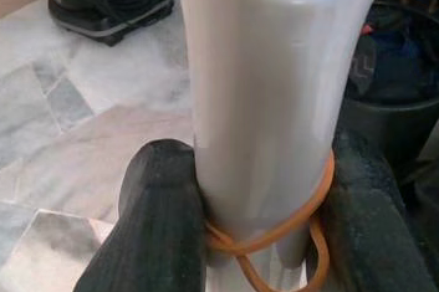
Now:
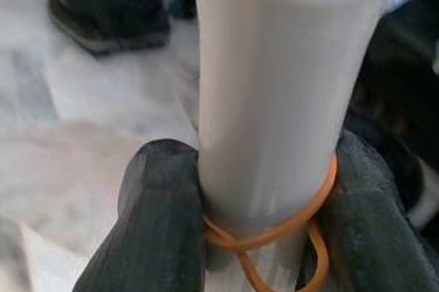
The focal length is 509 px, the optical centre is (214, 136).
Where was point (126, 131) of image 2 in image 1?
[159, 103]
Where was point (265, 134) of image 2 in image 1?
moved
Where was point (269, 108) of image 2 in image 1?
moved
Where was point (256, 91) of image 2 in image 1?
moved
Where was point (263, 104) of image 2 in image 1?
moved
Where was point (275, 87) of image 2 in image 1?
moved
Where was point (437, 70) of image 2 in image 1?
out of view
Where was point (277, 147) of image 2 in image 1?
moved
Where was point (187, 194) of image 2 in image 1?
on the gripper
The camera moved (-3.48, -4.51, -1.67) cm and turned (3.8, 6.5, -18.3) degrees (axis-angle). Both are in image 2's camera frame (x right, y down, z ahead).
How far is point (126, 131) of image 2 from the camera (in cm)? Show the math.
Same point in image 1: (159, 103)
Lens distortion: small
Corrected for the turn = (159, 103) rotated by (-3.8, -6.5, 18.3) degrees = (109, 111)
Shift in y = 111 - 131 = -20 px
Pixels from centre = 111 - 136 = -25 px
Depth = (focal length · move down - pixels from centre · move ahead) / shift = (509 · (-4.51) - (-25) · (-1.67)) / (-20) = (-2295.59 - 41.75) / (-20) = -2337.34 / (-20) = 116.9 cm
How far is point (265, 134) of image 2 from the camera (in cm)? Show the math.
Same point in image 1: it moved, so can't triangulate
Estimated depth ≈ 6.6 cm
